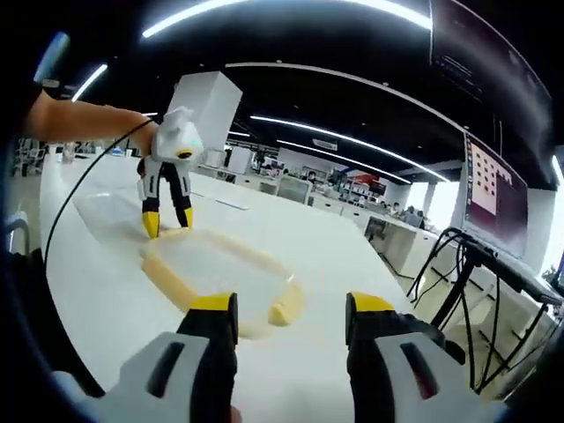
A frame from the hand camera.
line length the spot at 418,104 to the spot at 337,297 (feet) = 10
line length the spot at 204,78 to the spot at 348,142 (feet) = 13
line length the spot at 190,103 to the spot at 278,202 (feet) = 10
